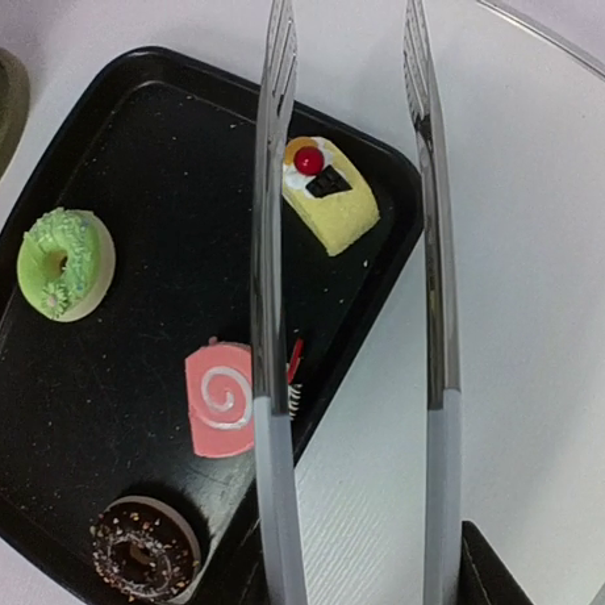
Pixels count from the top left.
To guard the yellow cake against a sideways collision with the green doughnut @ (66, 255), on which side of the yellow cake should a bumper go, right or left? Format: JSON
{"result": "left"}
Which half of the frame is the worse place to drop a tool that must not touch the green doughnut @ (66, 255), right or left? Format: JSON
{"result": "left"}
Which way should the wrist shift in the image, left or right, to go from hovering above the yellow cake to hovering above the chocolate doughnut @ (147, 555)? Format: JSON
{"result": "left"}
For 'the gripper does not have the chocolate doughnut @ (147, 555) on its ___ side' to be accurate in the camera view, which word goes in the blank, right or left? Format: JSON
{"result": "right"}
